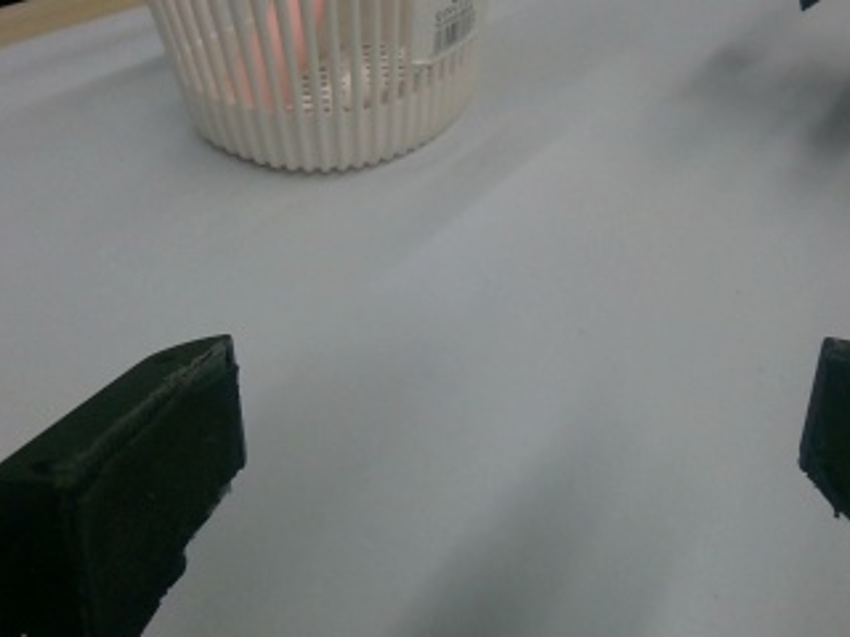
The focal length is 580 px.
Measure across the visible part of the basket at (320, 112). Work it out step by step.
Real size: about 12.9 cm
Opposite edges: (179, 86), (474, 86)
Apparent size = 474 - 179 = 295 px
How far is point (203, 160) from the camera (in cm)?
25.9
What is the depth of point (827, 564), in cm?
16.8
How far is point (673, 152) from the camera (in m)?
0.30
